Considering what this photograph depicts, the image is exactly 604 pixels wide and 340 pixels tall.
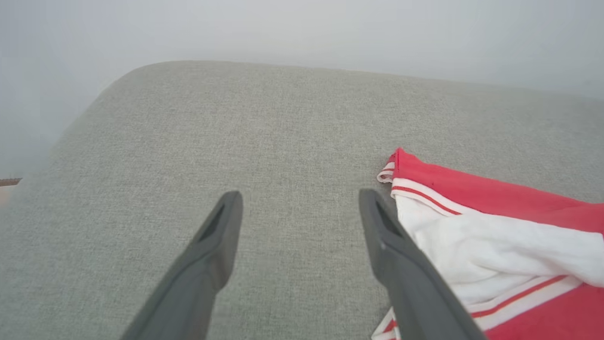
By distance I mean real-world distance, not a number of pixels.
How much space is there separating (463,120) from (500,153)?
0.160 feet

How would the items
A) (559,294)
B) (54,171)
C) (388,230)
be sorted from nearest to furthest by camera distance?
1. (388,230)
2. (559,294)
3. (54,171)

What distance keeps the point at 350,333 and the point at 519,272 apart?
0.396 feet

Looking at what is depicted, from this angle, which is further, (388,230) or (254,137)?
(254,137)

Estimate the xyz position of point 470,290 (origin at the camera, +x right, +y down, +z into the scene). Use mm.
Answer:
(111, 80, 194)

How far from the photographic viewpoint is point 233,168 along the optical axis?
0.868 ft

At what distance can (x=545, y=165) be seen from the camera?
251 millimetres

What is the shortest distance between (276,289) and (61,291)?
0.151 metres

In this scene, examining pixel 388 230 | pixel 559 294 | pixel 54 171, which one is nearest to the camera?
pixel 388 230

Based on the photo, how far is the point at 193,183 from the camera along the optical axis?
0.257 metres

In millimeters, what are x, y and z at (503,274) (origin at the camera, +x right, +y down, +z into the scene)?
(138, 72, 199)

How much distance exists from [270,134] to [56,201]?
198mm

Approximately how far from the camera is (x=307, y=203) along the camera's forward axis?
239 mm

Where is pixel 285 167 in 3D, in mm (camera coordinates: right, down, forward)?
(-14, -2, 261)

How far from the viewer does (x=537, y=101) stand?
30.9 centimetres

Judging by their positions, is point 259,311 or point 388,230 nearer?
point 388,230

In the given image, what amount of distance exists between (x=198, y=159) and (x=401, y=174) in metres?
0.183

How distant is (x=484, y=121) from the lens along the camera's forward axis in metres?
0.289

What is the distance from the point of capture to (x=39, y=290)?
0.206 meters

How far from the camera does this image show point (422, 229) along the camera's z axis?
21.5 cm

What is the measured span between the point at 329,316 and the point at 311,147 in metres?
0.141

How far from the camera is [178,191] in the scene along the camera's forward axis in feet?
0.827
